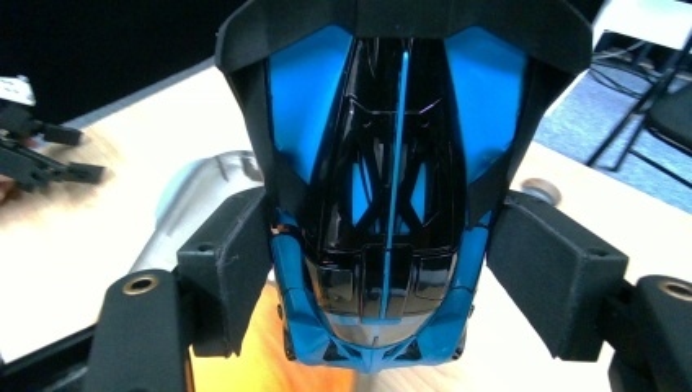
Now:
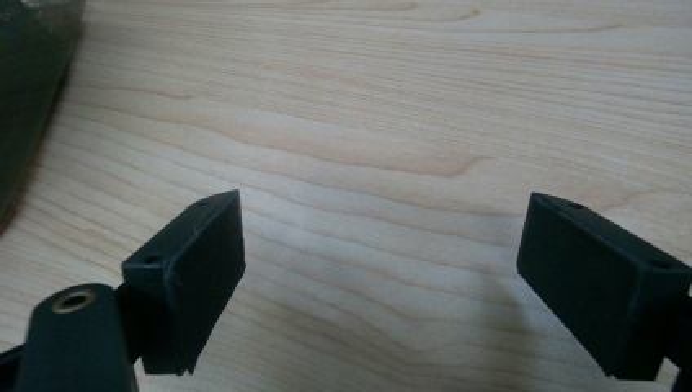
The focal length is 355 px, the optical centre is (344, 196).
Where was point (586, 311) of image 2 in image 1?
on the gripper
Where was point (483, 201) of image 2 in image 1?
out of view
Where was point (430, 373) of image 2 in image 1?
out of view
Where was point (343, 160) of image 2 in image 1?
out of view
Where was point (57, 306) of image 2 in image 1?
on the gripper
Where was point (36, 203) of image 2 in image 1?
out of view
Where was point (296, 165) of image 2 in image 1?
out of view
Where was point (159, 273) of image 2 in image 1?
on the gripper
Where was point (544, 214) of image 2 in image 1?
on the gripper
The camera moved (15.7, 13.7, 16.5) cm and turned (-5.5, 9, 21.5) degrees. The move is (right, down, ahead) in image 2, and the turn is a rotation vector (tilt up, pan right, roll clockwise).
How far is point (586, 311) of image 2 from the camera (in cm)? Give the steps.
Same point in image 1: it moves with the camera, so can't triangulate
Depth ≈ 7.2 cm
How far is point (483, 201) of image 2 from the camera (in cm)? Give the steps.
Same point in image 1: out of view, so can't triangulate
Depth ≈ 12.3 cm
